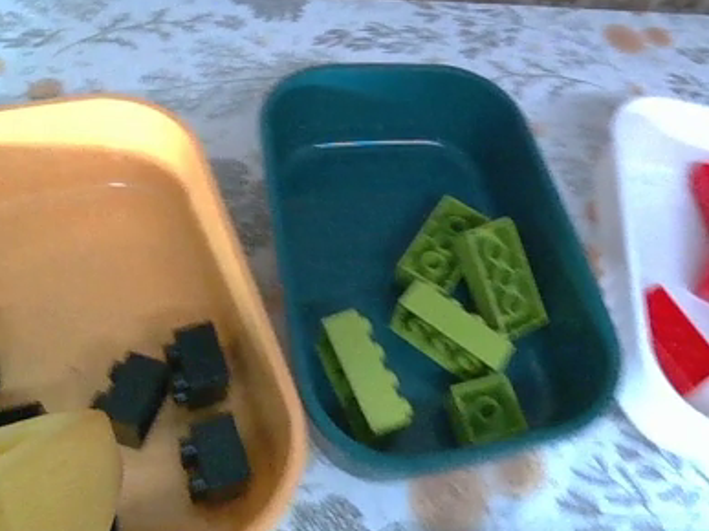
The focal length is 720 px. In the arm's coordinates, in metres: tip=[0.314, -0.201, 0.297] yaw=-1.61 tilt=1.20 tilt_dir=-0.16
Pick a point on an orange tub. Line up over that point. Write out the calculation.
Orange tub: pixel (70, 215)
Spot straight below the gripper: below the picture
Gap right in the picture ≈ -0.150 m
Gap up in the picture ≈ 0.212 m
Picture right, in the arm's axes = (cos(yaw), sin(yaw)) = (cos(-1.61), sin(-1.61)) = (-0.039, -0.999)
Picture up, in the arm's axes = (-sin(yaw), cos(yaw)) = (0.999, -0.039)
Move = gap right * picture right + gap up * picture up = -0.150 * (-0.039, -0.999) + 0.212 * (0.999, -0.039) = (0.218, 0.142) m
Target = tip + move = (0.314, -0.201) + (0.218, 0.142) = (0.532, -0.059) m
Distance to move = sqrt(0.218^2 + 0.142^2) = 0.260 m
Lined up already (within 0.02 m)? 0.260 >= 0.02, so no
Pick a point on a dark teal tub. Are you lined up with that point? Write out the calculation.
Dark teal tub: pixel (363, 151)
Spot straight below the gripper: below the picture
Gap right in the picture ≈ 0.007 m
Gap up in the picture ≈ 0.298 m
Picture right, in the arm's axes = (cos(yaw), sin(yaw)) = (cos(-1.61), sin(-1.61)) = (-0.039, -0.999)
Picture up, in the arm's axes = (-sin(yaw), cos(yaw)) = (0.999, -0.039)
Move = gap right * picture right + gap up * picture up = 0.007 * (-0.039, -0.999) + 0.298 * (0.999, -0.039) = (0.297, -0.019) m
Target = tip + move = (0.314, -0.201) + (0.297, -0.019) = (0.611, -0.220) m
Distance to move = sqrt(0.297^2 + (-0.019)^2) = 0.298 m
Lined up (within 0.02 m)? 0.298 >= 0.02, so no
